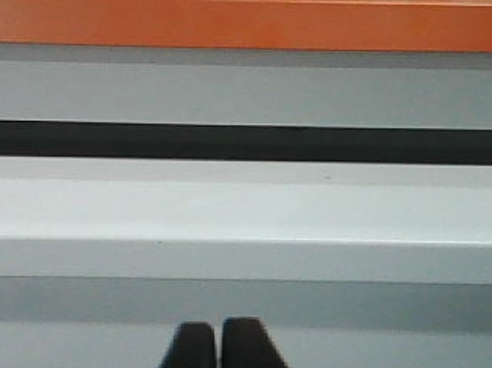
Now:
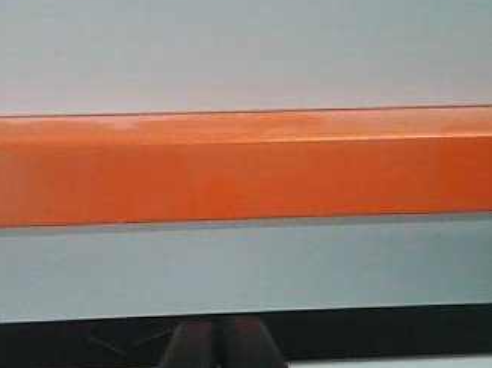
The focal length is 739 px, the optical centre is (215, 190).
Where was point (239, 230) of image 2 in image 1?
[299, 65]
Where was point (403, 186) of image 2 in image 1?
[404, 35]
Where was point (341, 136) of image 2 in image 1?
[367, 1]
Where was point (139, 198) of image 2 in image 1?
[240, 34]
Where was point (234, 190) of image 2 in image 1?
[298, 32]
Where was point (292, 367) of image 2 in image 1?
[327, 162]
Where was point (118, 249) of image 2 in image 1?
[221, 74]
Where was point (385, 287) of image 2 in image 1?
[393, 112]
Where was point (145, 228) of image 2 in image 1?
[240, 60]
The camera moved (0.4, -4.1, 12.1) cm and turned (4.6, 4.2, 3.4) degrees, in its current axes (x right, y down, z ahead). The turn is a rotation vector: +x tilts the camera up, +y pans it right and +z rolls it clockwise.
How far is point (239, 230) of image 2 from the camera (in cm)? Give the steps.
In image 1: (299, 65)
Lens distortion: small
With the camera's turn undone = (299, 65) rotated by (-4.6, -4.2, -3.4) degrees = (238, 123)
Shift in y = 123 - 230 = -107 px
Pixels from centre = 123 - 190 = -67 px
Depth = (focal length * move down - pixels from centre * move ahead) / shift = (739 * (-4.1) - (-67) * 12.1) / (-107) = (-3029.9 - (-810.7)) / (-107) = -2219.2 / (-107) = 20.7 cm
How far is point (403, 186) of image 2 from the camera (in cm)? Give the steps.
In image 1: (404, 35)
Lens distortion: small
With the camera's turn undone = (404, 35) rotated by (-4.6, -4.2, -3.4) degrees = (338, 89)
Shift in y = 89 - 186 = -97 px
Pixels from centre = 89 - 190 = -101 px
Depth = (focal length * move down - pixels from centre * move ahead) / shift = (739 * (-4.1) - (-101) * 12.1) / (-97) = (-3029.9 - (-1222.1)) / (-97) = -1807.8 / (-97) = 18.6 cm
